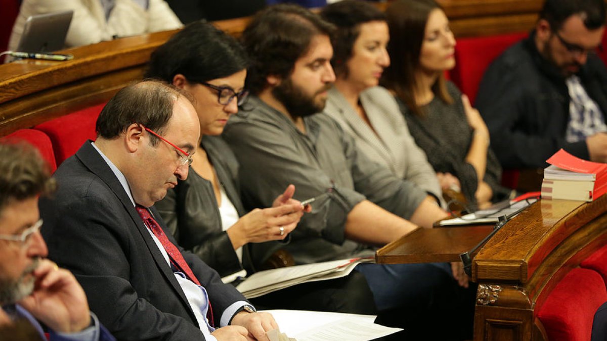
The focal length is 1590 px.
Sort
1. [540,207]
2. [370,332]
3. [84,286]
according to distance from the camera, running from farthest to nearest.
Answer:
1. [540,207]
2. [370,332]
3. [84,286]

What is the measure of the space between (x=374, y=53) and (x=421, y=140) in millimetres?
577

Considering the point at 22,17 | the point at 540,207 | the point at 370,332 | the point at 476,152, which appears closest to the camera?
the point at 370,332

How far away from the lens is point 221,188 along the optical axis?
5.05 m

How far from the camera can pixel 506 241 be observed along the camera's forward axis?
13.2 feet

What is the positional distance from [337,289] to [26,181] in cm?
220

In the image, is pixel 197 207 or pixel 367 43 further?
pixel 367 43

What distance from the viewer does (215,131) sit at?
4.82 metres

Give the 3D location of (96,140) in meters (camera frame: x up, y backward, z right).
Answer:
(0.07, -3.51, -0.46)

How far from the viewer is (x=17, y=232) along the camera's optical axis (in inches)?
99.0

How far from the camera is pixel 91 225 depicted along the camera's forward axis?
3240 millimetres

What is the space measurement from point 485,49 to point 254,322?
4.82 metres

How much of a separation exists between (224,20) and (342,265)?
10.8 ft

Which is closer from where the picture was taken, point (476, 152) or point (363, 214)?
point (363, 214)

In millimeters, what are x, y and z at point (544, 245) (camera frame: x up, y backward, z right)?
(-190, -4023, 609)

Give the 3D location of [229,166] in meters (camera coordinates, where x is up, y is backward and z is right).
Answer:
(0.01, -5.14, -0.24)

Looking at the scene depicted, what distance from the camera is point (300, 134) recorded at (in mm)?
5668

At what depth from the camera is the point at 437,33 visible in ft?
23.7

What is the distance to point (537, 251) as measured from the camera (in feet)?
12.8

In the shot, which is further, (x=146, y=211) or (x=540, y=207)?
(x=540, y=207)

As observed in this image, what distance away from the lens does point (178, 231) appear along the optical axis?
4695 mm

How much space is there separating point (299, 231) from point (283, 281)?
2.68 feet

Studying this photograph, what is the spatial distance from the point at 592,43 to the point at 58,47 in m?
3.36
